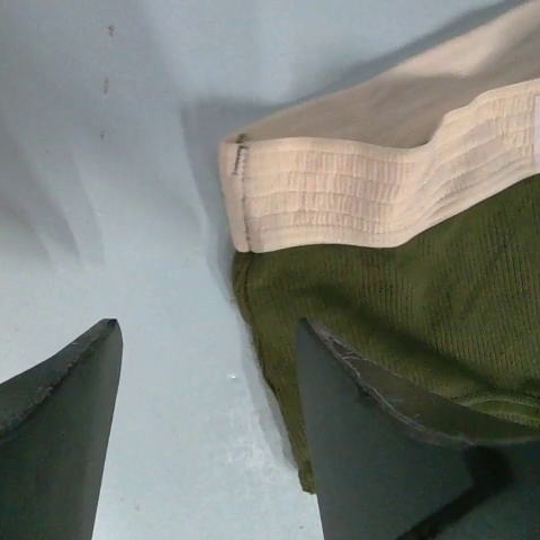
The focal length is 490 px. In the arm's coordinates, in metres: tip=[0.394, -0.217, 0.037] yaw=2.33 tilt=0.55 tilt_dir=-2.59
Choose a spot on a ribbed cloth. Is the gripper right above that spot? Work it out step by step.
Ribbed cloth: pixel (518, 309)
Where the gripper would land: (198, 301)
Offset right in the image ≈ 0.122 m
Offset up in the image ≈ -0.008 m
Image right, in the arm's axes = (cos(yaw), sin(yaw)) = (cos(2.33), sin(2.33)) = (-0.688, 0.725)
Image up, in the arm's axes = (-sin(yaw), cos(yaw)) = (-0.725, -0.688)
Move = offset right × image right + offset up × image up = 0.122 × (-0.688, 0.725) + (-0.008) × (-0.725, -0.688) = (-0.078, 0.094) m
New position = tip + move = (0.394, -0.217) + (-0.078, 0.094) = (0.316, -0.123) m
Distance to move = √((-0.078)² + 0.094²) = 0.122 m
Lined up (within 0.02 m)? 0.122 ≥ 0.02, so no
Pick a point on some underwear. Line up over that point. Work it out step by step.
Underwear: pixel (477, 250)
Where the gripper would land: (198, 301)
Offset right in the image ≈ 0.102 m
Offset up in the image ≈ 0.016 m
Image right, in the arm's axes = (cos(yaw), sin(yaw)) = (cos(2.33), sin(2.33)) = (-0.688, 0.725)
Image up, in the arm's axes = (-sin(yaw), cos(yaw)) = (-0.725, -0.688)
Move = offset right × image right + offset up × image up = 0.102 × (-0.688, 0.725) + 0.016 × (-0.725, -0.688) = (-0.082, 0.063) m
New position = tip + move = (0.394, -0.217) + (-0.082, 0.063) = (0.312, -0.154) m
Distance to move = √((-0.082)² + 0.063²) = 0.103 m
Lined up to begin with (within 0.02 m)? 0.103 ≥ 0.02, so no
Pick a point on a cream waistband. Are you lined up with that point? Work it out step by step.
Cream waistband: pixel (378, 158)
Where the gripper would land: (198, 301)
Offset right in the image ≈ 0.060 m
Offset up in the image ≈ 0.050 m
Image right, in the arm's axes = (cos(yaw), sin(yaw)) = (cos(2.33), sin(2.33)) = (-0.688, 0.725)
Image up, in the arm's axes = (-sin(yaw), cos(yaw)) = (-0.725, -0.688)
Move = offset right × image right + offset up × image up = 0.060 × (-0.688, 0.725) + 0.050 × (-0.725, -0.688) = (-0.078, 0.009) m
New position = tip + move = (0.394, -0.217) + (-0.078, 0.009) = (0.316, -0.208) m
Distance to move = √((-0.078)² + 0.009²) = 0.079 m
Lined up (within 0.02 m)? 0.079 ≥ 0.02, so no
